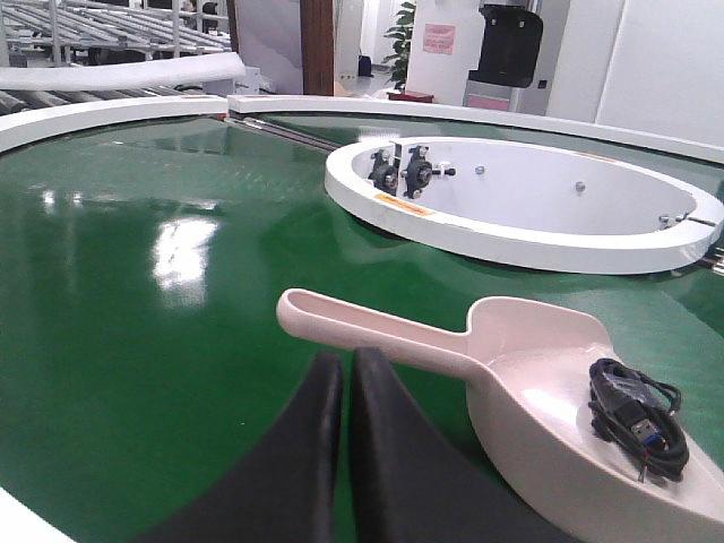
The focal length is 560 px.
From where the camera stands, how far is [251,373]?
40.2cm

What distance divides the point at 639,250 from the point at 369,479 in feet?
2.06

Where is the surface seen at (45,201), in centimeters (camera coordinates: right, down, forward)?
(-36.7, -5.3, 68.7)

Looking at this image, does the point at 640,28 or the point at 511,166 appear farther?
the point at 640,28

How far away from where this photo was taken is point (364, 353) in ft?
0.43

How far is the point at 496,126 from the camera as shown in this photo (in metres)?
1.69

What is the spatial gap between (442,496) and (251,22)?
2267mm

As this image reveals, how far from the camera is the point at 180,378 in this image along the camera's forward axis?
1.279 feet

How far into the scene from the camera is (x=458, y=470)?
0.248ft

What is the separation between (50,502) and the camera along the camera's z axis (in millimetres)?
284

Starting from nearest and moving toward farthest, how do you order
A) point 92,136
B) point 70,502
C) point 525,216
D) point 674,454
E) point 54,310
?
point 70,502 < point 674,454 < point 54,310 < point 92,136 < point 525,216

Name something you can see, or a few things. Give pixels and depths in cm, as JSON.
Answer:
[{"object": "dustpan", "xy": [543, 396], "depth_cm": 40.8}]

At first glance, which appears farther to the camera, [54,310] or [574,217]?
[574,217]

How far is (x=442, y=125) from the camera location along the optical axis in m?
1.59

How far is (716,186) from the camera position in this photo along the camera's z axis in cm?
114.8

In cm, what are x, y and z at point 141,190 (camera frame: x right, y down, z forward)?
(-28.0, -7.5, 76.6)

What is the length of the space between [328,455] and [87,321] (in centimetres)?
41.4

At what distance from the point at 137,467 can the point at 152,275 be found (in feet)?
0.82
